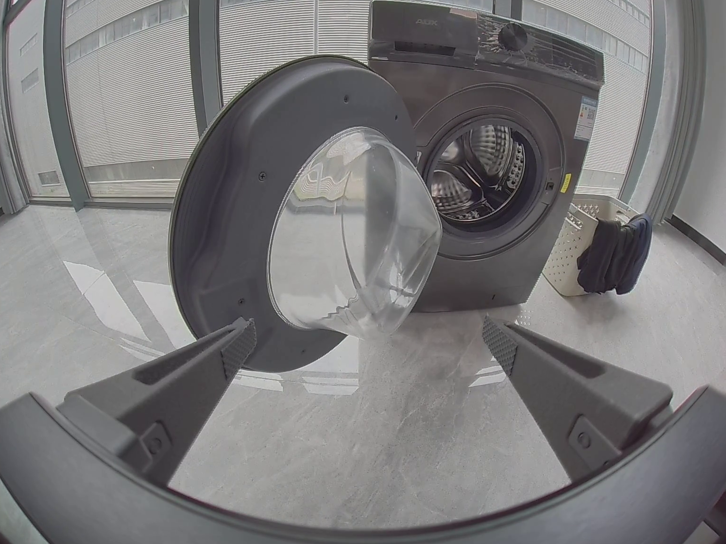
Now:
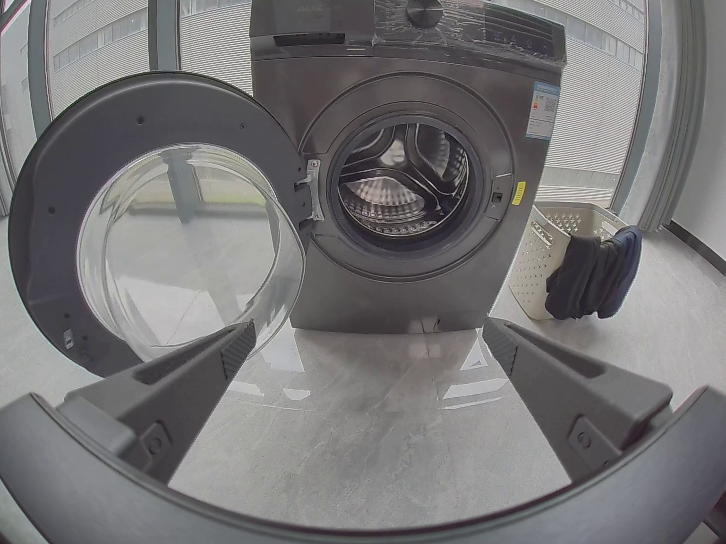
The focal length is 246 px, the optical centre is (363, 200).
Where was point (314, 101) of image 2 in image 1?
[423, 101]
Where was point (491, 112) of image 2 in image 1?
[551, 119]
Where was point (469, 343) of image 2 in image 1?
[515, 317]
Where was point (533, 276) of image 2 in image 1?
[564, 257]
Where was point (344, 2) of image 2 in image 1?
[454, 21]
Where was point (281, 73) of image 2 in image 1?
[397, 74]
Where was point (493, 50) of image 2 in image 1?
[557, 71]
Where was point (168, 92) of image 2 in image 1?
[363, 78]
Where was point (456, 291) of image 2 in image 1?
[511, 268]
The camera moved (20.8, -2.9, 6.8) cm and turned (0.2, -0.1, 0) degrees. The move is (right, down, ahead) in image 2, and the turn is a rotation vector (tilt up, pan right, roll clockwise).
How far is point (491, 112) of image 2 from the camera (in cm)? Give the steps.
In image 1: (551, 119)
Lens distortion: too large to triangulate
Depth by eye ≈ 40.3 cm
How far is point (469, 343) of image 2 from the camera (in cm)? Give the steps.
In image 1: (515, 317)
Lens distortion: too large to triangulate
Depth by eye ≈ 64.3 cm
